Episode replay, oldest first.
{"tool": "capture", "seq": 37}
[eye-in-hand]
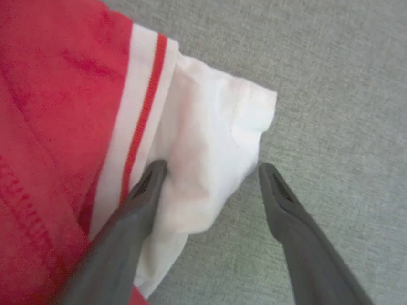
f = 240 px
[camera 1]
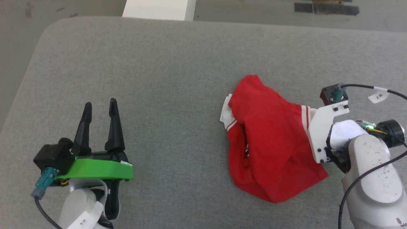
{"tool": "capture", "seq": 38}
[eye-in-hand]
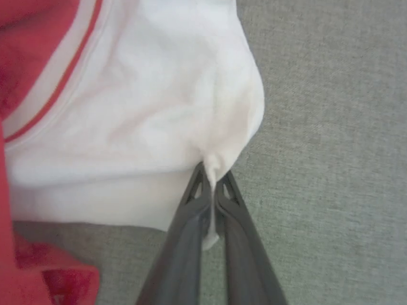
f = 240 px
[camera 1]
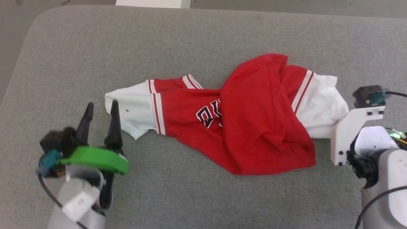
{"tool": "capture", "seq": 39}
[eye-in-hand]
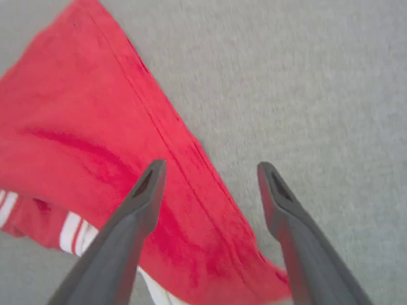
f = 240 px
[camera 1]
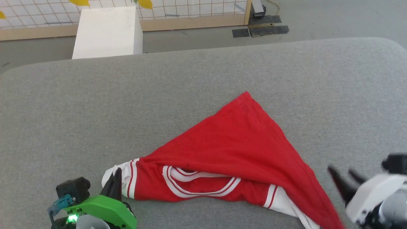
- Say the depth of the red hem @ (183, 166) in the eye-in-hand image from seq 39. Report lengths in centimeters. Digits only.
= 16.2
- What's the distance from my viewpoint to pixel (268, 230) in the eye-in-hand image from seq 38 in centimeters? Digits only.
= 11.1
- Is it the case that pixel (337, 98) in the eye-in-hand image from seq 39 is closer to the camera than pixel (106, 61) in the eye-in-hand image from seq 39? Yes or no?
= Yes
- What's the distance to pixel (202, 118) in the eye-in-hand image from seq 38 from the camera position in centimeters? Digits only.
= 11.0
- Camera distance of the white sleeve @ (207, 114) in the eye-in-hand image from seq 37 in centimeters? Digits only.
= 8.9
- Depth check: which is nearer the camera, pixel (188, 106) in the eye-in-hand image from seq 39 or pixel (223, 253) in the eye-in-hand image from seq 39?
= pixel (223, 253) in the eye-in-hand image from seq 39
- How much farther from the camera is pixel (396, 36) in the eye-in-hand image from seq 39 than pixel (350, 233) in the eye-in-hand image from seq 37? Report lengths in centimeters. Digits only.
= 2.8
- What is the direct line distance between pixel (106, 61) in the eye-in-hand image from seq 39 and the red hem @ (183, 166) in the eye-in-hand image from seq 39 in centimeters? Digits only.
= 12.4
